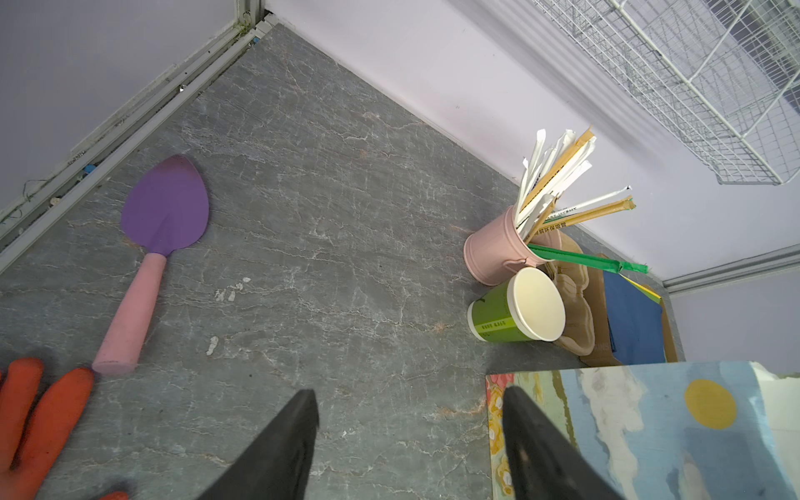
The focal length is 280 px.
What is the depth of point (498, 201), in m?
0.577
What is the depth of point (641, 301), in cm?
60.0
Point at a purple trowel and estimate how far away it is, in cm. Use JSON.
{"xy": [165, 212], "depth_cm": 30.0}
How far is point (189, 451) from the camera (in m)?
0.247
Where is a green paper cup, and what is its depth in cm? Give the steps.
Position in the image: (518, 313)
Opposite edges: (515, 274), (516, 341)
Size in pixels = sqrt((516 - 515)^2 + (341 - 274)^2) = 67 px
True size ≈ 8.0 cm
Depth = focal length * true size / size in pixels = 280 * 8.0 / 67 = 33.4 cm
